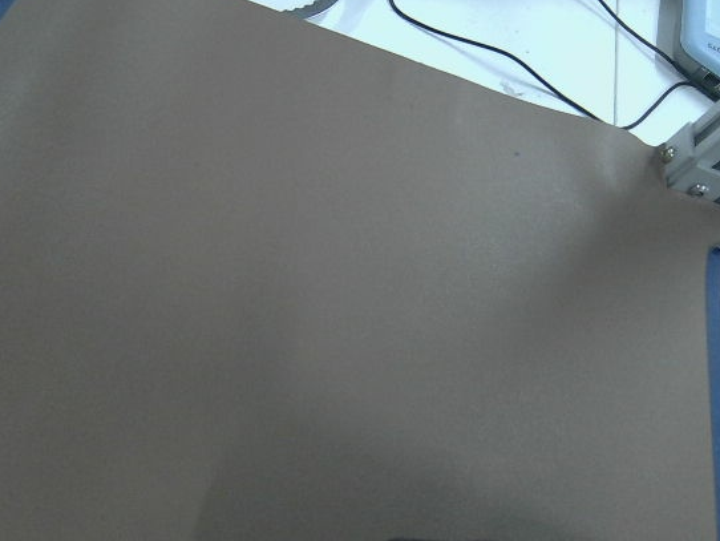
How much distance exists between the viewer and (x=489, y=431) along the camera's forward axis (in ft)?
0.889

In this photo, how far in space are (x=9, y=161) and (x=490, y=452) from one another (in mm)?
245

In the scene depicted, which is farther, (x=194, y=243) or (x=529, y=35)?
(x=529, y=35)

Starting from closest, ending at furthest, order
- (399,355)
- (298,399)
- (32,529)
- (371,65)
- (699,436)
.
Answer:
(32,529) → (298,399) → (399,355) → (699,436) → (371,65)

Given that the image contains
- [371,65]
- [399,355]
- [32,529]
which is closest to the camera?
[32,529]

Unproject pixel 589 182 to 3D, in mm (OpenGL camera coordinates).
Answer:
(129, 49, -351)

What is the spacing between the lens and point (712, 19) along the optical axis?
24.32 inches

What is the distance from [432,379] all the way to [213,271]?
0.108m

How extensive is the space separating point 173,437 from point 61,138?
147 millimetres

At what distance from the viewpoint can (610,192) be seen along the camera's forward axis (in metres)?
0.352

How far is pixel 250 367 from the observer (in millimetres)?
256

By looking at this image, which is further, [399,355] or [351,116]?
[351,116]

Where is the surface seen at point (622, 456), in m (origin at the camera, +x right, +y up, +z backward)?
(0.118, -0.084, -0.283)

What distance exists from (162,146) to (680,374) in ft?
0.906

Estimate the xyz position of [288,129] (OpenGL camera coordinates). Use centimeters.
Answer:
(-3.6, 7.2, -31.4)

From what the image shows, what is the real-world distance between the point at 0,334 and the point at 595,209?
0.296 meters

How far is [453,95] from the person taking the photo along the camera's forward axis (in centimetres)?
35.5

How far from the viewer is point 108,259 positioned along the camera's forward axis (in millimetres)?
260

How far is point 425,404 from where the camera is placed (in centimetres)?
26.9

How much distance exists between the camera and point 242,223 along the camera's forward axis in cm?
28.4

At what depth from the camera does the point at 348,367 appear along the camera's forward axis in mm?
267

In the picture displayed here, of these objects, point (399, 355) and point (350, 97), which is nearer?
point (399, 355)

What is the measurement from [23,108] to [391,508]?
24.1cm
